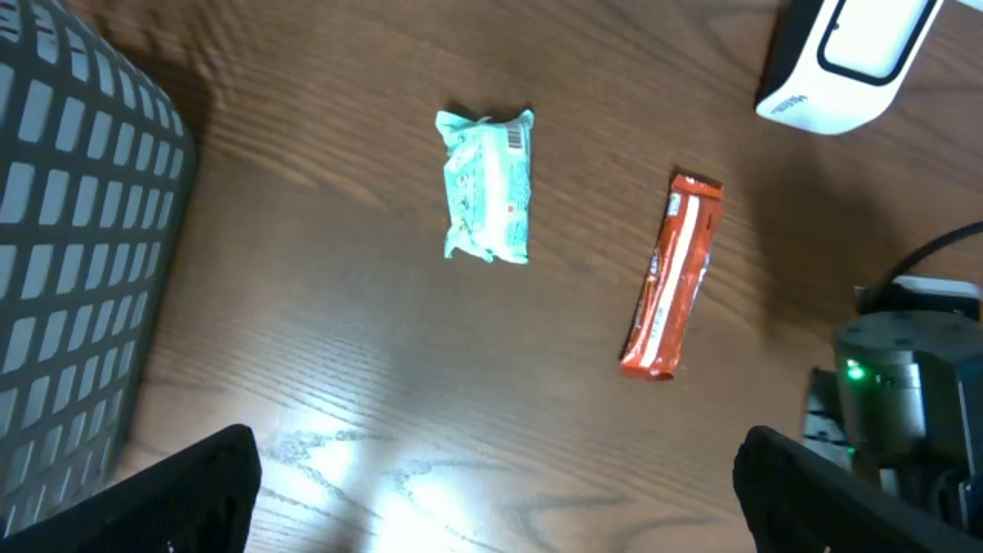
To grab the white barcode scanner, should the gripper move toward the left or right side of the image? Answer: right
If the teal snack packet at (489, 146) started tipping sideways toward the white barcode scanner, which side of the teal snack packet at (489, 146), left or right as the camera sees it, would need a brace? Answer: right
If a flashlight at the teal snack packet at (489, 146) were aimed straight at the orange packet at (681, 258), which way across the photo would its beam point, left or right? Answer: right
With pixel x growing to the right, is the orange packet at (681, 258)'s x-coordinate smaller or larger than the gripper's in the camera image? Answer: larger
